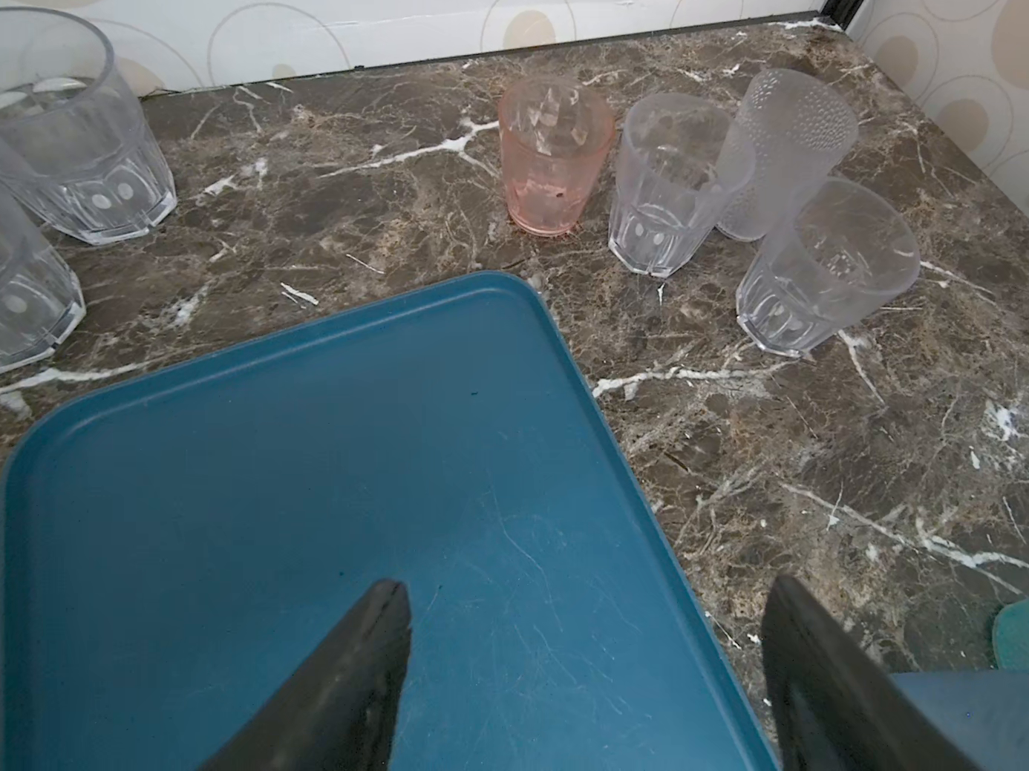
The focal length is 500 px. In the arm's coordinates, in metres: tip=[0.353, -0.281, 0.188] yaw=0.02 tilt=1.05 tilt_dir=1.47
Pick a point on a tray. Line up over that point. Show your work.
Tray: pixel (223, 497)
Where the gripper would land: (506, 651)
Error right in the image ≈ -0.141 m
Error up in the image ≈ 0.061 m
Image right, in the arm's axes = (cos(yaw), sin(yaw)) = (cos(0.02), sin(0.02)) = (1.000, 0.020)
Image up, in the arm's axes = (-sin(yaw), cos(yaw)) = (-0.020, 1.000)
Move = error right × image right + error up × image up = -0.141 × (1.000, 0.020) + 0.061 × (-0.020, 1.000) = (-0.142, 0.058) m
New position = tip + move = (0.353, -0.281) + (-0.142, 0.058) = (0.211, -0.223) m
Length of the move = √((-0.142)² + 0.058²) = 0.153 m
Lined up before moving (within 0.02 m)? 0.153 ≥ 0.02, so no
